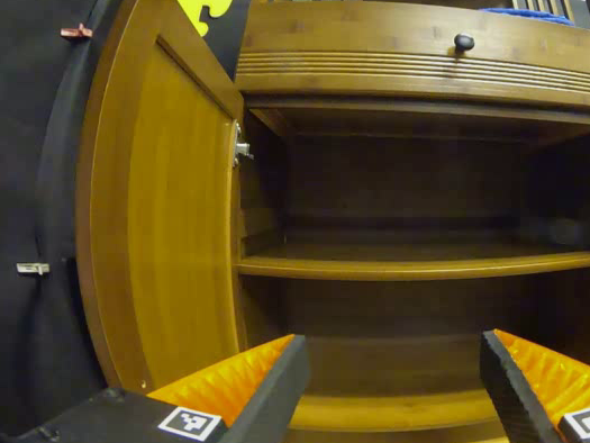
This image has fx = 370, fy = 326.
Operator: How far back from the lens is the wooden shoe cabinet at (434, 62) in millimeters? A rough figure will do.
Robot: 375 millimetres
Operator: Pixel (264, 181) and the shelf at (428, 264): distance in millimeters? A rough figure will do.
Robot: 305 millimetres
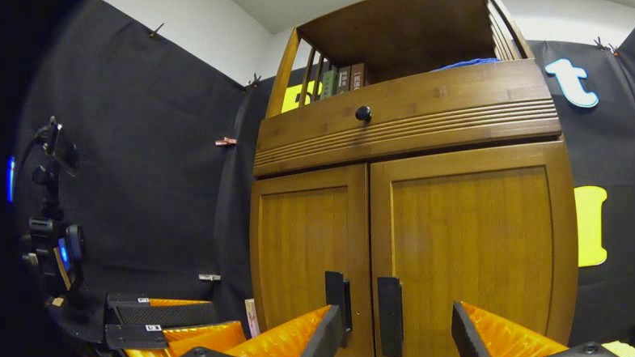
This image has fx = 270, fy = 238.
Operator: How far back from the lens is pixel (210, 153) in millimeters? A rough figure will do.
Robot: 1165 millimetres
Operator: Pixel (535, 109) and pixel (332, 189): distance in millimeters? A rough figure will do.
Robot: 328 millimetres
